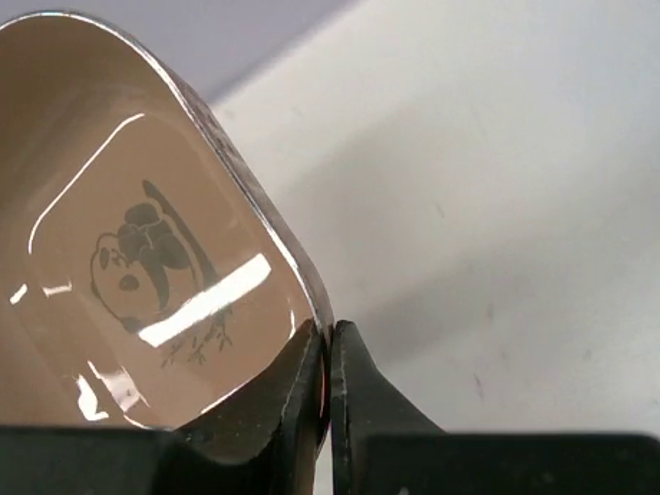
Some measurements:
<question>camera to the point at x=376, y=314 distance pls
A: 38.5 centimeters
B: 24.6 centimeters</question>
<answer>A</answer>
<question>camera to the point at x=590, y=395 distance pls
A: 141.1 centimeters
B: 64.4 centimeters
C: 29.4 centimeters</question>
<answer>C</answer>
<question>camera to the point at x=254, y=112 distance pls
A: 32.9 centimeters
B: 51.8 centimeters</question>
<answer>B</answer>
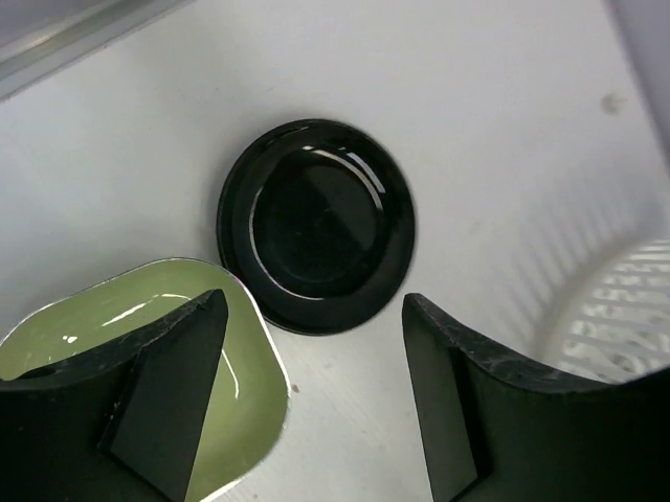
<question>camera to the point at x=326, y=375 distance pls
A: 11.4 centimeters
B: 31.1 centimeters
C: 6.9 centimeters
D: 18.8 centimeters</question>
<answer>B</answer>
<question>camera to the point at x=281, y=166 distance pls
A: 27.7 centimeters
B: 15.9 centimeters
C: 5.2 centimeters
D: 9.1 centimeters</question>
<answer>A</answer>
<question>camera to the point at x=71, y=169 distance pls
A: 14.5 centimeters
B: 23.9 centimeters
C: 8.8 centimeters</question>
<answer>B</answer>
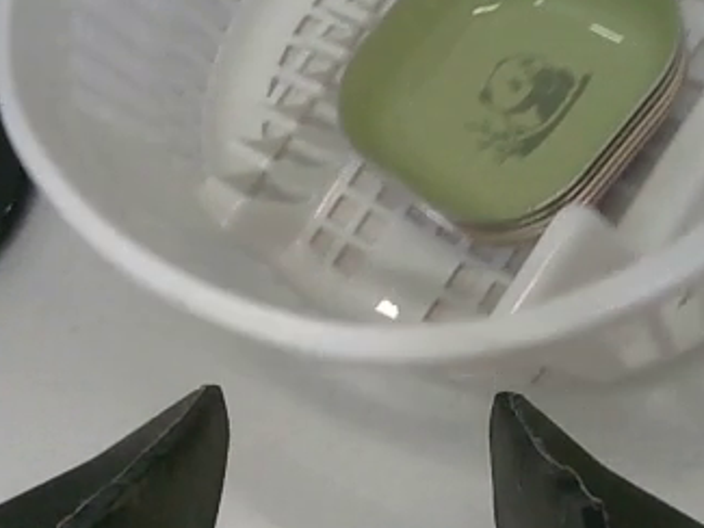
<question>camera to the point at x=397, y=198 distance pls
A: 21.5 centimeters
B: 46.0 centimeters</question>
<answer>B</answer>
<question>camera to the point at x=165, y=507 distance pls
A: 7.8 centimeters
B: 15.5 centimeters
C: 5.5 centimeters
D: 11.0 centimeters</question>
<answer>D</answer>
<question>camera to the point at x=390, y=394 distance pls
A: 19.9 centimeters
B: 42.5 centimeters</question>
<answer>B</answer>
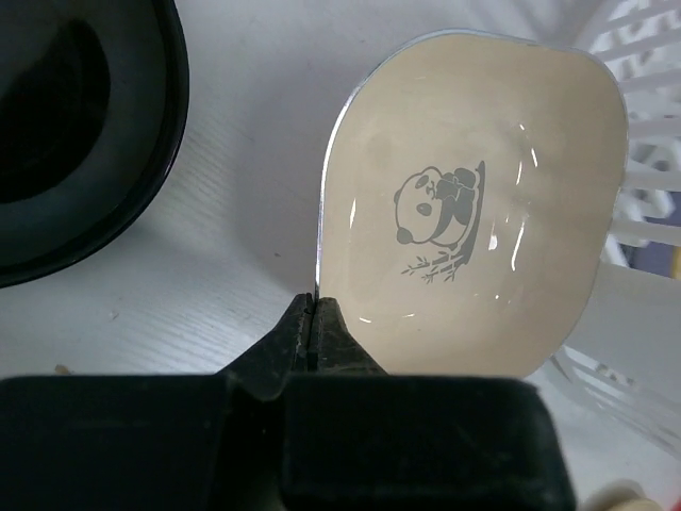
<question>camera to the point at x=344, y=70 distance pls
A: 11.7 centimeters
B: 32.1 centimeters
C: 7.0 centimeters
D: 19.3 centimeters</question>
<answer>D</answer>
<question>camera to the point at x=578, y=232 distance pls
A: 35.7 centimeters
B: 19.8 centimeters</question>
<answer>B</answer>
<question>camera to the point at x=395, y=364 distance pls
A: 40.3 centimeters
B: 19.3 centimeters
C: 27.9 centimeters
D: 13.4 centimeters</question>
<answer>B</answer>
